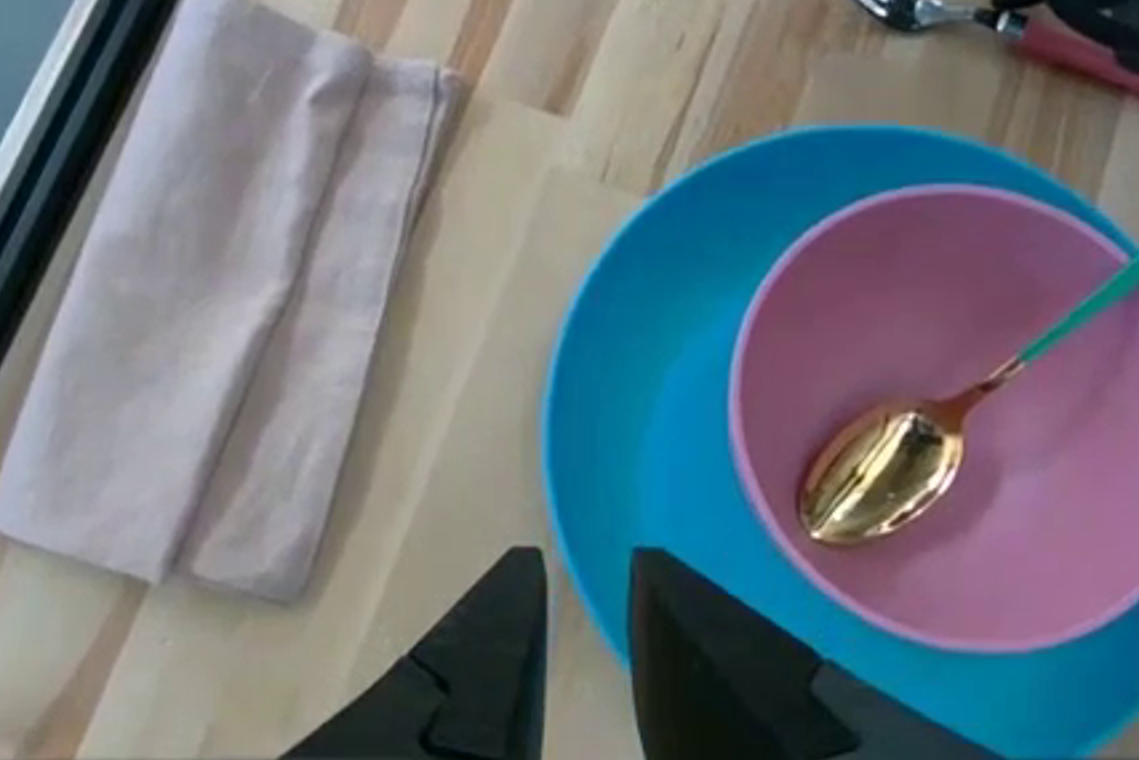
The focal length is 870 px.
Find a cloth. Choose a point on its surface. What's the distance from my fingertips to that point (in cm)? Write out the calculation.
Where the fingertips would meet: pixel (601, 594), depth ≈ 11.0 cm
Cloth: pixel (185, 422), depth ≈ 33.8 cm
Ahead = object depth − fingertip depth = 33.8 − 11.0 = 22.8 cm
Right of the fingertips ≈ -14.2 cm
Down from the fingertips ≈ -2.7 cm
Straight-line distance = √(ahead² + right² + down²) = √(22.8² + (-14.2)² + (-2.7)²) = 27.0 cm
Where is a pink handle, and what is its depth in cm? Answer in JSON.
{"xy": [1044, 44], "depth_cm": 37.2}
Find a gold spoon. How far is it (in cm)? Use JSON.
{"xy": [884, 465], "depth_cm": 31.0}
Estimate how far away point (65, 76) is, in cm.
36.0
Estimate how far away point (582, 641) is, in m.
0.34
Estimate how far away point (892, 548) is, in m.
0.32
